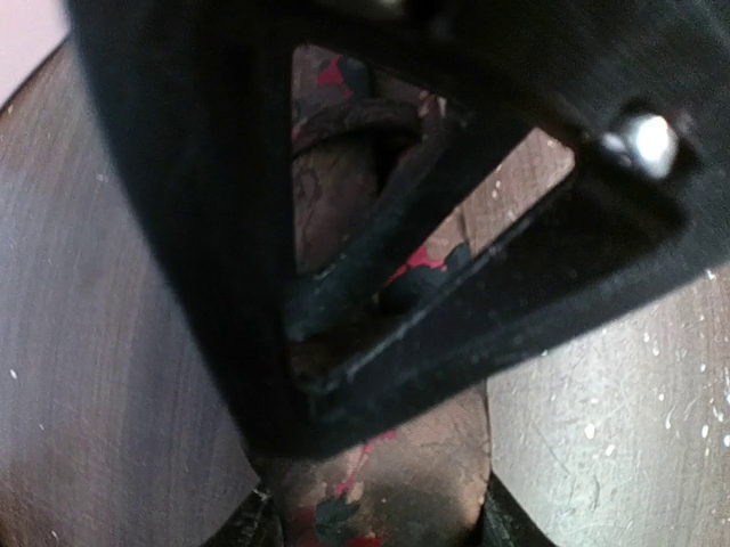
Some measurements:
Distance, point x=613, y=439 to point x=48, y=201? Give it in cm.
27.0 cm
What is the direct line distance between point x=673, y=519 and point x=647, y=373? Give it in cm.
5.5 cm
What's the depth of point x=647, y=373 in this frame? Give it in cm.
10.0 cm
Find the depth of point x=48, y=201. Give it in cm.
15.0 cm
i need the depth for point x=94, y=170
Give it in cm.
14.9 cm
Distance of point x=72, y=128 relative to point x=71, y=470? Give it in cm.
18.2 cm
